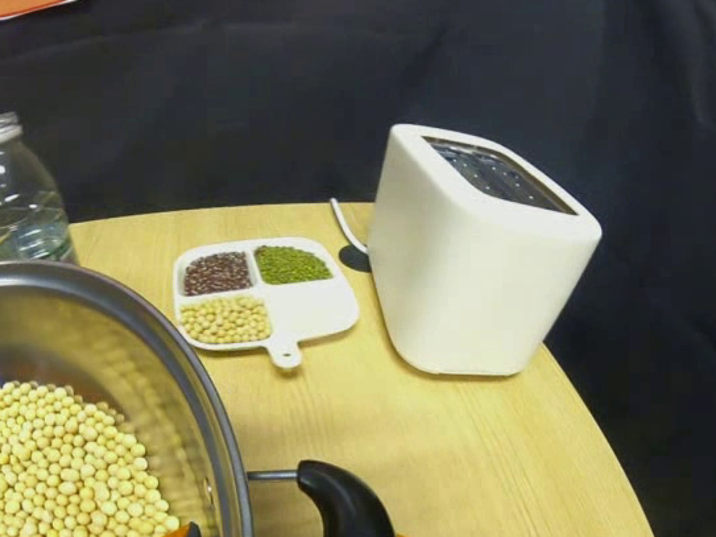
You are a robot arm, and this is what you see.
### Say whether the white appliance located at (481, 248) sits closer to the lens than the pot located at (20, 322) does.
No

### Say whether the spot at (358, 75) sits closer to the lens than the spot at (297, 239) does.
No

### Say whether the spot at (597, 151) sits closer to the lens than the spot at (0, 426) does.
No

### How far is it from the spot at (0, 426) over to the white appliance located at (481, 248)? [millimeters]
Just about 301 millimetres.

